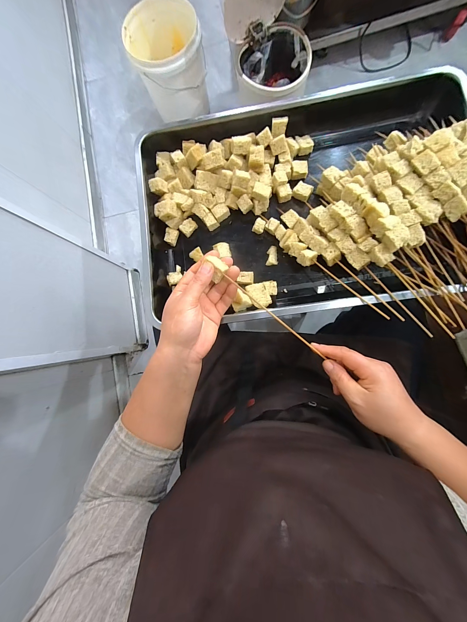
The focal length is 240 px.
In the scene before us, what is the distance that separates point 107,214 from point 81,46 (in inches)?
36.88

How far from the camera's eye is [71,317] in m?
0.66

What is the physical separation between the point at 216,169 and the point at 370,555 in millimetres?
535

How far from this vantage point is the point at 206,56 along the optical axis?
48.36 inches

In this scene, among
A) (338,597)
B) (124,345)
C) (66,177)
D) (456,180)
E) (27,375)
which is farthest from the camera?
(66,177)

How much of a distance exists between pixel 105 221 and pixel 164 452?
121.0 centimetres

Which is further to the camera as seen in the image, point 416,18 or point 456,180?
point 416,18

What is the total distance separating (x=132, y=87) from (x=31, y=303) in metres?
1.37

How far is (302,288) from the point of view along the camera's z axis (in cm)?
43.9

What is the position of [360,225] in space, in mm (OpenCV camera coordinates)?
(199, -134, 372)

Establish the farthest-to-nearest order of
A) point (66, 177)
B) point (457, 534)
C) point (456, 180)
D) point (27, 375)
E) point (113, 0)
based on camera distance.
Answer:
point (113, 0), point (66, 177), point (27, 375), point (456, 180), point (457, 534)

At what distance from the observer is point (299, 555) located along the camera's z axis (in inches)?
6.49

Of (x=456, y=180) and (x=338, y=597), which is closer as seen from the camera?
(x=338, y=597)

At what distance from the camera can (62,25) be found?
119.6 centimetres

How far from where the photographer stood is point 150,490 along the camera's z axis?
0.30 meters

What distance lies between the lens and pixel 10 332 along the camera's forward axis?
50.8 cm

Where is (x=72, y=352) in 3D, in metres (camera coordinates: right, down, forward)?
(-0.433, 0.112, 0.640)

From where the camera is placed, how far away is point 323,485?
0.21 metres

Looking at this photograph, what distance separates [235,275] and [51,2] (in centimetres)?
184.5

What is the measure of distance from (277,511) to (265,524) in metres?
0.01

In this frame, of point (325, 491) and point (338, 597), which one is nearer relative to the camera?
point (338, 597)

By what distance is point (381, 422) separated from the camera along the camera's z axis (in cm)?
28.3

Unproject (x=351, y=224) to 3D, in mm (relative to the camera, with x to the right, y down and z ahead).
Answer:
(184, -135, 372)
